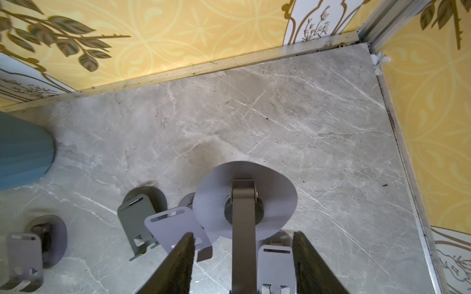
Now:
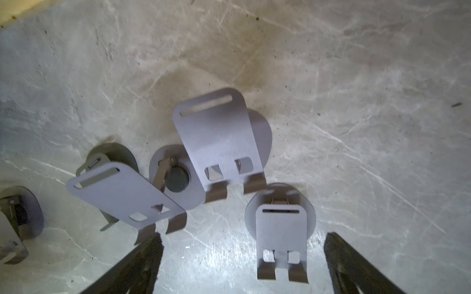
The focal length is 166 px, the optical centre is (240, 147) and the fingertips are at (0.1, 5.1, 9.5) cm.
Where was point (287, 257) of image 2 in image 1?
[280, 291]
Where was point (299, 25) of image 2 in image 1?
[292, 126]
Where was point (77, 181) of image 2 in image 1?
[155, 216]
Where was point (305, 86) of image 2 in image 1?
[295, 162]
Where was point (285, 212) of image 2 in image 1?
[280, 252]
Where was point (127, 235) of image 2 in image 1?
[144, 268]
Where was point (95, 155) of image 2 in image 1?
[138, 196]
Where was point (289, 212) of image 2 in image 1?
[282, 252]
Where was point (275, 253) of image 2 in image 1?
[271, 287]
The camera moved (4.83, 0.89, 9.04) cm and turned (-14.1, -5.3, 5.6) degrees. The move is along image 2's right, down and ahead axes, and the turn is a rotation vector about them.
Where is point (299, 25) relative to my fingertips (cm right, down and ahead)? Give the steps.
In image 1: (292, 126)
Lens distortion: small, but non-square pixels can throw off triangulation
Estimated depth ~ 18.4 cm
Right of the camera ~ 6.5 cm
Down from the camera ~ -12.7 cm
Offset = (right, down, depth) - fingertips = (6.5, -12.7, 18.4) - (0.1, 5.1, 9.5) = (6.4, -17.8, 8.9) cm
If I closed now, would that point be between the fingertips? no
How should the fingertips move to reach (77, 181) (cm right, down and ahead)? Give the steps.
In image 1: (155, 216)
Lens distortion: small
With the camera's turn undone = (155, 216) rotated by (14.1, 5.3, -5.6) degrees = (183, 176)
Shift in x = 183 - 77 = 106 px
Pixels from centre = 183 - 240 = -57 px
Depth = (focal length * move right - pixels from centre * move ahead) / shift = (166 * 4.83 - (-57) * 9.04) / 106 = (801.78 - (-515.28)) / 106 = 1317.06 / 106 = 12.4 cm
Right of the camera ~ -12.2 cm
Down from the camera ~ 2.3 cm
Offset = (right, down, depth) - fingertips = (-12.2, 2.3, 12.4) - (0.1, 5.1, 9.5) = (-12.3, -2.8, 2.9) cm
If I closed now, would that point be between the fingertips? no
